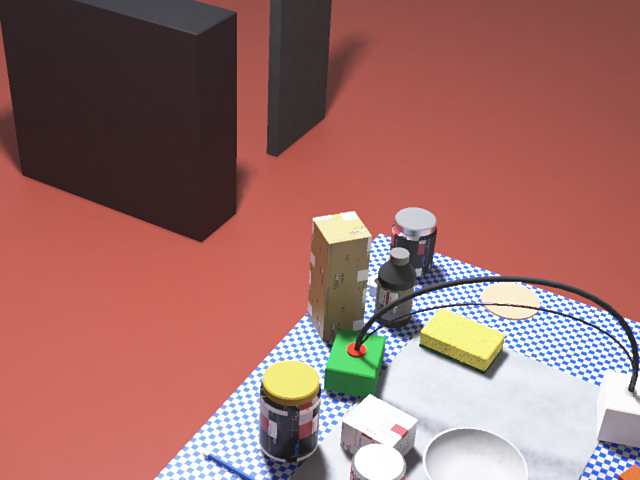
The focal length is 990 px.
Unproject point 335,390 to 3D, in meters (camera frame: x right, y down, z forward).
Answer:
(0.023, 0.220, 1.450)

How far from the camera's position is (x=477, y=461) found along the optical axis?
1350mm

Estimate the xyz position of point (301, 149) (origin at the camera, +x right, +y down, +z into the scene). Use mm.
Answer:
(-64, -315, 3443)

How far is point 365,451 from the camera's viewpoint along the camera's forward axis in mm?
1195

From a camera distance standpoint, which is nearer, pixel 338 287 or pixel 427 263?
pixel 338 287

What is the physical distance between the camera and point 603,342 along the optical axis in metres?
1.58

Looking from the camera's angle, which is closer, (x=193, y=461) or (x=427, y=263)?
(x=193, y=461)

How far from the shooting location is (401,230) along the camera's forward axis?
65.02 inches

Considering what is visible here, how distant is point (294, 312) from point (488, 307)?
3.704ft

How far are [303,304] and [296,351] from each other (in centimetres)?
120.9

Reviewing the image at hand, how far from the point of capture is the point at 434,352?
5.027ft

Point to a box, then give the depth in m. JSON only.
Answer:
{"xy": [338, 274], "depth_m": 1.479}

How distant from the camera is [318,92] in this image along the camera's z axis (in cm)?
351.5

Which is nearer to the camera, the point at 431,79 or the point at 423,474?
the point at 423,474

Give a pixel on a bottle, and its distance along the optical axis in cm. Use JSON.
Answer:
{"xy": [394, 287], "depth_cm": 153.7}

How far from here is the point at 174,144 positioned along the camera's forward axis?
2804 mm

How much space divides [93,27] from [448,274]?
1480 millimetres

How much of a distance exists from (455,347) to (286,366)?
0.31 metres

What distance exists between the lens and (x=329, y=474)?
52.07 inches
